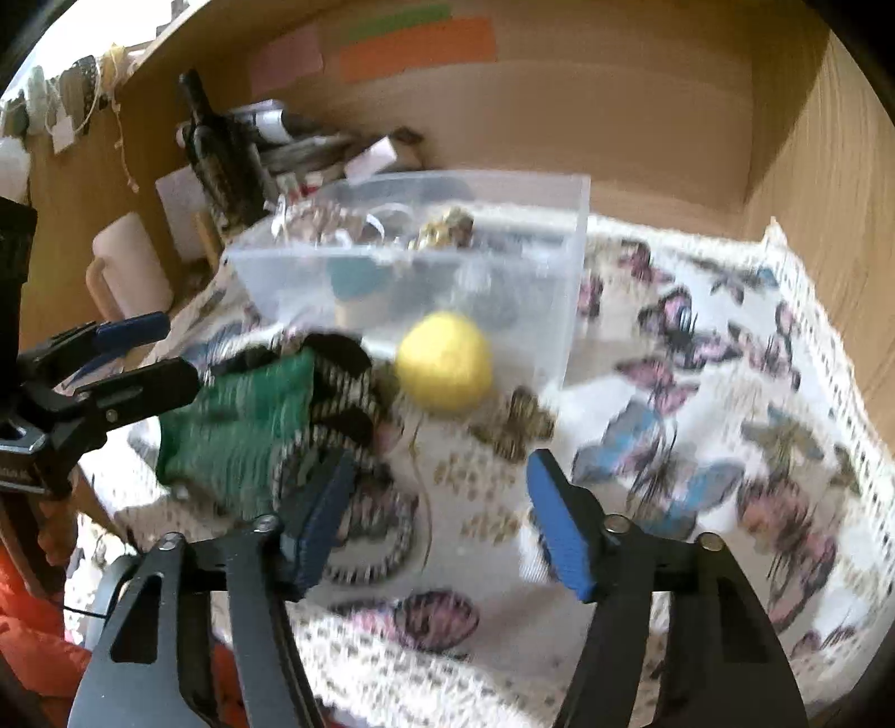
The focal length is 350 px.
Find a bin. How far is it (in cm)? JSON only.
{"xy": [414, 262], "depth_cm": 16.6}
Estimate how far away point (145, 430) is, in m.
0.189
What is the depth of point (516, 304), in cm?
16.0
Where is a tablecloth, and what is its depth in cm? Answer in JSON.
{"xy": [699, 404], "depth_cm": 15.5}
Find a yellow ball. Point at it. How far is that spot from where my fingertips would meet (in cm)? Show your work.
Where the fingertips would meet: at (442, 466), depth ~ 12.9 cm
Yellow ball: at (445, 360), depth ~ 16.0 cm
Ahead = object depth - fingertip depth = 16.0 - 12.9 = 3.1 cm
Right of the fingertips ~ 0.2 cm
Down from the fingertips ~ -4.1 cm
Total distance = sqrt(ahead**2 + right**2 + down**2) = sqrt(3.1**2 + 0.2**2 + (-4.1)**2) = 5.1 cm
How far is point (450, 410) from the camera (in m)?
0.170
